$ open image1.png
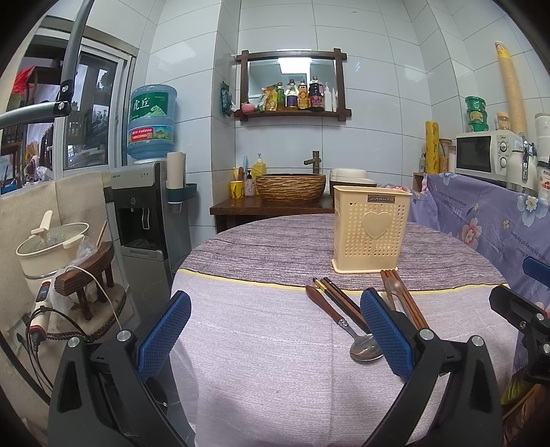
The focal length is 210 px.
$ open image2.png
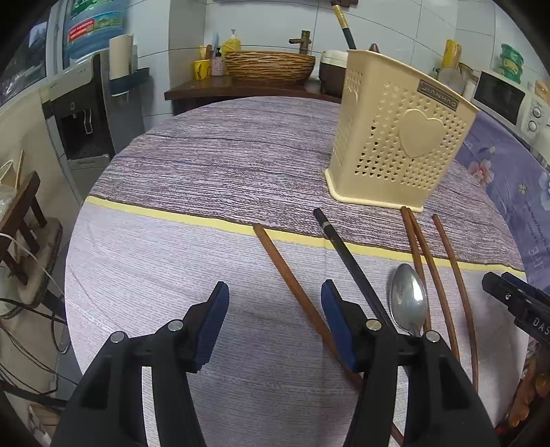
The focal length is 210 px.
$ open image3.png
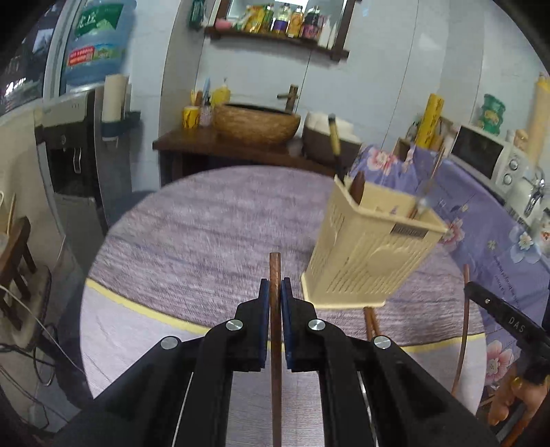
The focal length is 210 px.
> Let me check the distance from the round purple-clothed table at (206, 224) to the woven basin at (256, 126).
20.4 inches
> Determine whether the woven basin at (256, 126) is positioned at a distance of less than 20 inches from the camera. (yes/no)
no
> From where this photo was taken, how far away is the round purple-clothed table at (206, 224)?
13.7 inches
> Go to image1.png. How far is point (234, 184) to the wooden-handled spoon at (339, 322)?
44.4 inches
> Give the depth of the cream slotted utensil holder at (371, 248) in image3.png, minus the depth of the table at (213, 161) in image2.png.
-2.1 inches
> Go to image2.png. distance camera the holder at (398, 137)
6.0 inches
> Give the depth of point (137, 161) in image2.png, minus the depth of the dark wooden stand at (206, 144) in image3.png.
-18.6 inches
